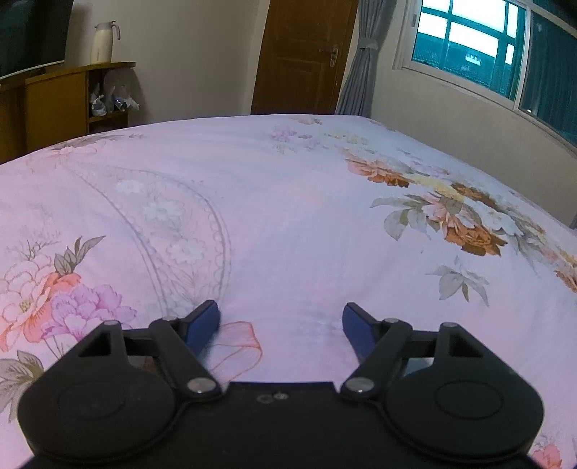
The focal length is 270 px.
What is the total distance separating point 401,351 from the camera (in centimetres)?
7.8

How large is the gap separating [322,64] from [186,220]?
6.526ft

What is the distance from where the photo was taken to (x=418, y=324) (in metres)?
0.134

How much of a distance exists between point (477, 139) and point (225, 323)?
5.908 feet

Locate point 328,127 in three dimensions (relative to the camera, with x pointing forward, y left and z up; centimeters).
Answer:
(54.9, -10.1, 26.0)

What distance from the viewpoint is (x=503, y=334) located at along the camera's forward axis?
0.432 ft

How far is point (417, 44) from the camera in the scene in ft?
4.140

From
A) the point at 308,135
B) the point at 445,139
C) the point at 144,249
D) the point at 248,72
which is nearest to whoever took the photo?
the point at 144,249

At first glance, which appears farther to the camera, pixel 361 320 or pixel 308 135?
pixel 308 135

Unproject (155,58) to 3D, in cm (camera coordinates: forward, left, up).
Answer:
(131.5, 86.0, 125.6)

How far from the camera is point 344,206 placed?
0.237 m

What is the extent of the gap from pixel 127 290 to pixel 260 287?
73mm

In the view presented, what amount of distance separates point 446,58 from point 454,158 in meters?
1.115

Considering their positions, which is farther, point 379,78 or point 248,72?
point 248,72

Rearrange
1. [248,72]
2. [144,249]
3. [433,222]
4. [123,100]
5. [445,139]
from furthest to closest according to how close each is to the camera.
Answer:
1. [248,72]
2. [445,139]
3. [123,100]
4. [433,222]
5. [144,249]

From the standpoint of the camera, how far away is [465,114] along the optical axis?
1227 mm

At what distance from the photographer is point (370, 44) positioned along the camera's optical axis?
128.4 centimetres

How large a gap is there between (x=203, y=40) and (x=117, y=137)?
1.846m

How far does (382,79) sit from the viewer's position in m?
1.453

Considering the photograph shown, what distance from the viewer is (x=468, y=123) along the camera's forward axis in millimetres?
1235

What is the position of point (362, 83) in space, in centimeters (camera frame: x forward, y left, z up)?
(142.8, -51.2, 103.2)

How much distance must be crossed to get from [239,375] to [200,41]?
2.180 meters

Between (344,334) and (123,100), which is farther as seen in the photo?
(123,100)
